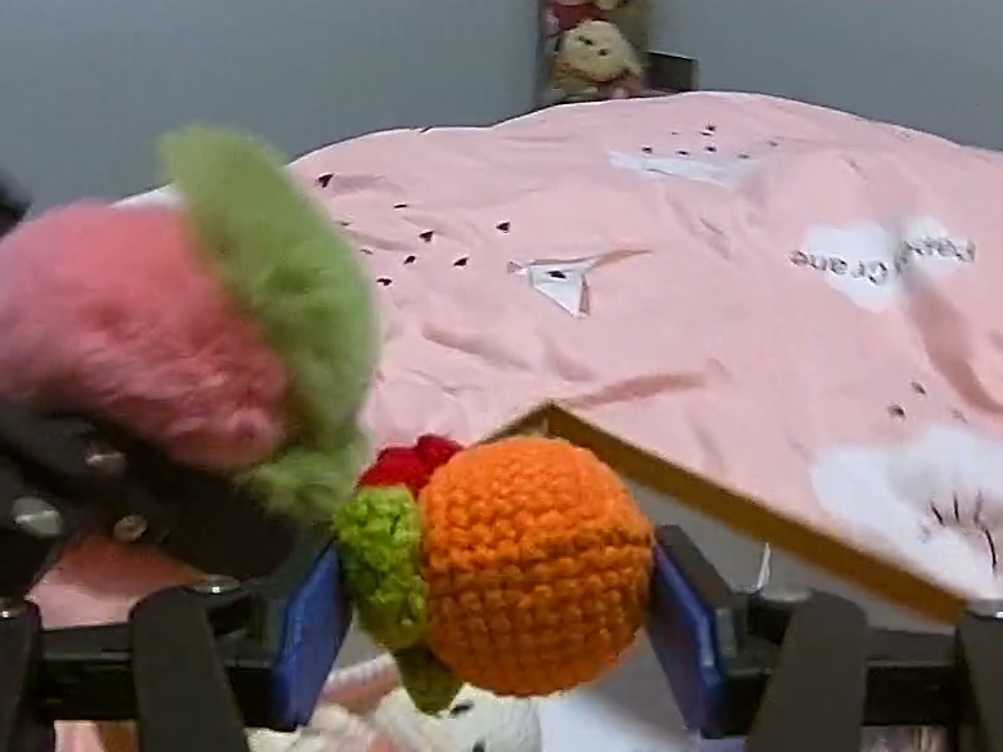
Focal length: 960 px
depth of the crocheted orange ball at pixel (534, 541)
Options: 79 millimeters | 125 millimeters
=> 125 millimeters
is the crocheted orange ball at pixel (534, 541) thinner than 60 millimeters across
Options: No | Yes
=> Yes
